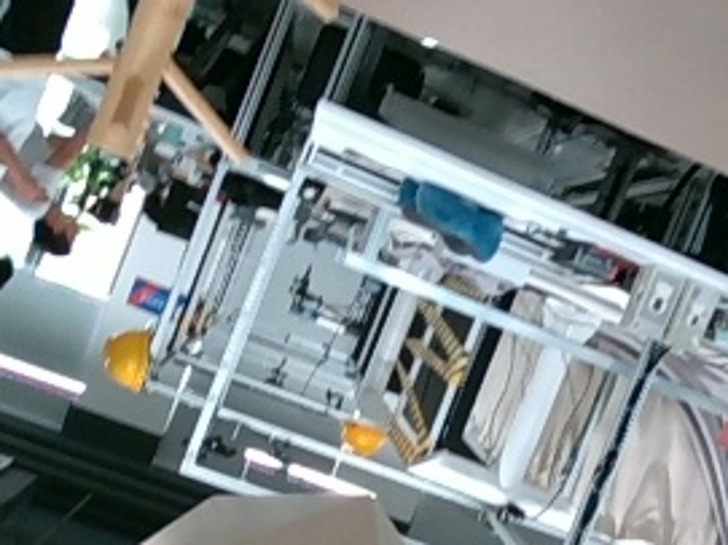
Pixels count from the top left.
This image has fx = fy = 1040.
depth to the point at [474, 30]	1128 millimeters
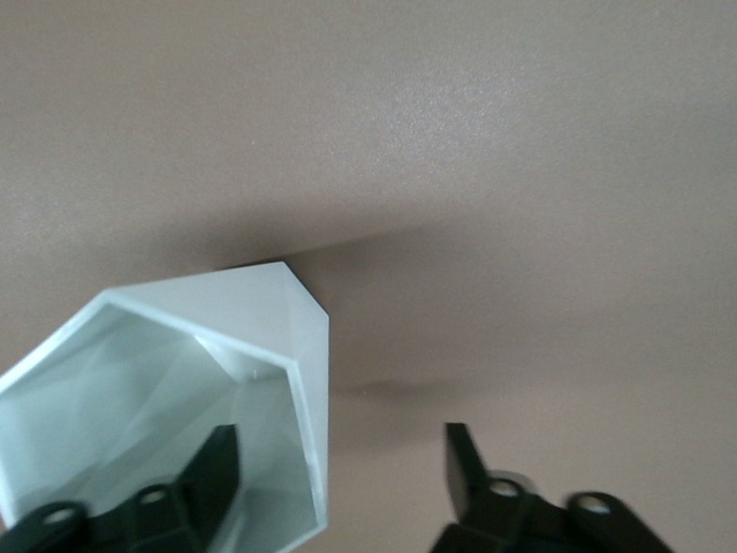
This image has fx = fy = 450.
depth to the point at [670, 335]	190 millimeters
